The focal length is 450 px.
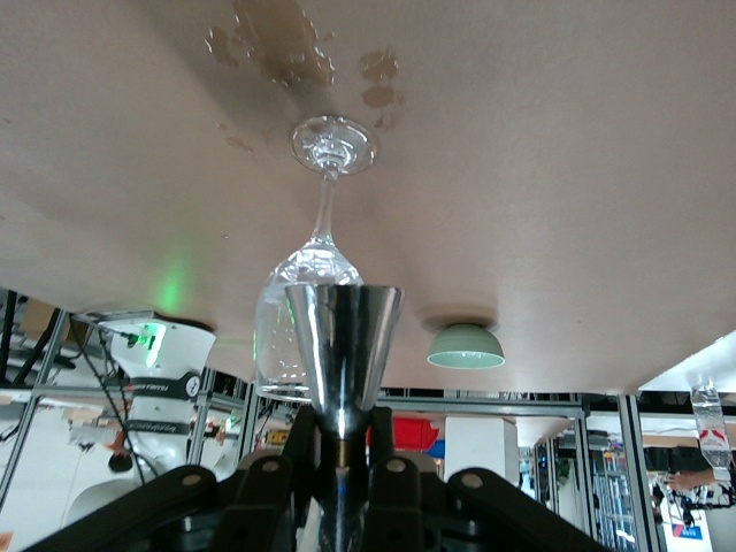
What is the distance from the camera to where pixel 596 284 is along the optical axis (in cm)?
57.8

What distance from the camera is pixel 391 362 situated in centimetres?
111.5

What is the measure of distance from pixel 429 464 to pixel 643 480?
4.417 ft

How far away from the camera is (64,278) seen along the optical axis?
0.691 meters

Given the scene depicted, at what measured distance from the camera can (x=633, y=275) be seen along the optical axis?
545 millimetres

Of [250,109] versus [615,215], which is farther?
[615,215]

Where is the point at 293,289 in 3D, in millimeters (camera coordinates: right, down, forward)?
(-23, 2, 134)

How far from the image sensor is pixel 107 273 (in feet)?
2.159

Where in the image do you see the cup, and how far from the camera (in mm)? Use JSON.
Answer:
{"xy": [344, 344], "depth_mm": 130}

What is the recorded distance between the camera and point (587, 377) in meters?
1.128

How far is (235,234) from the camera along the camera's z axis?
0.511m

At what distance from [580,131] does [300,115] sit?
20.5cm

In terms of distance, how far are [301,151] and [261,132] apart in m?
0.034

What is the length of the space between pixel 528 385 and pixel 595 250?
2.915 ft

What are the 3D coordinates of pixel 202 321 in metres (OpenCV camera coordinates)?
(-0.331, 0.079, 0.873)

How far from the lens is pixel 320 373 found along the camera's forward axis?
13.3 centimetres

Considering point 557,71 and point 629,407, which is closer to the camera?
point 557,71

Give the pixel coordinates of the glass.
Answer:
(319, 277)

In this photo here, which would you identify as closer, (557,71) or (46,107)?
(557,71)
